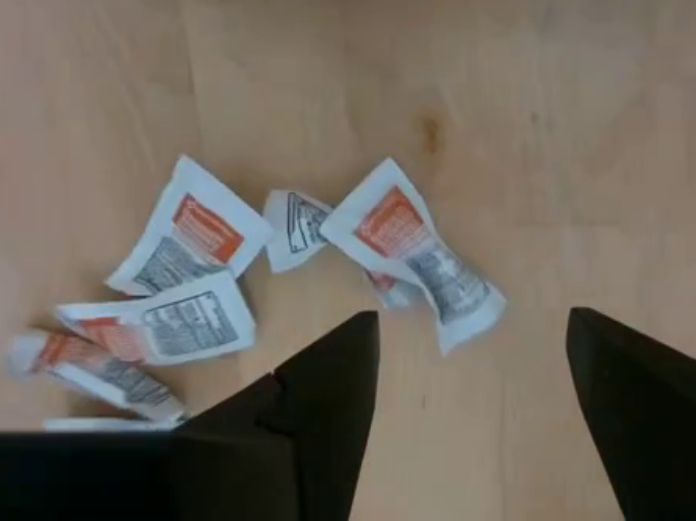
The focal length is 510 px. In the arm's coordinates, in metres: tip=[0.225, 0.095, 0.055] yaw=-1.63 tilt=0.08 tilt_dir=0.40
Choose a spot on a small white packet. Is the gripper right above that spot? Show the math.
Small white packet: at (380, 226)
Going straight down, the gripper lands at: (463, 245)
Error right in the picture ≈ -0.026 m
Error up in the picture ≈ 0.009 m
Picture right, in the arm's axes = (cos(yaw), sin(yaw)) = (cos(-1.63), sin(-1.63)) = (-0.059, -0.998)
Picture up, in the arm's axes = (-sin(yaw), cos(yaw)) = (0.998, -0.059)
Move = error right × picture right + error up × picture up = -0.026 × (-0.059, -0.998) + 0.009 × (0.998, -0.059) = (0.011, 0.025) m
New position = tip + move = (0.225, 0.095) + (0.011, 0.025) = (0.236, 0.120) m
Length of the move = √(0.011² + 0.025²) = 0.027 m
Lined up (within 0.02 m)? 0.027 ≥ 0.02, so no
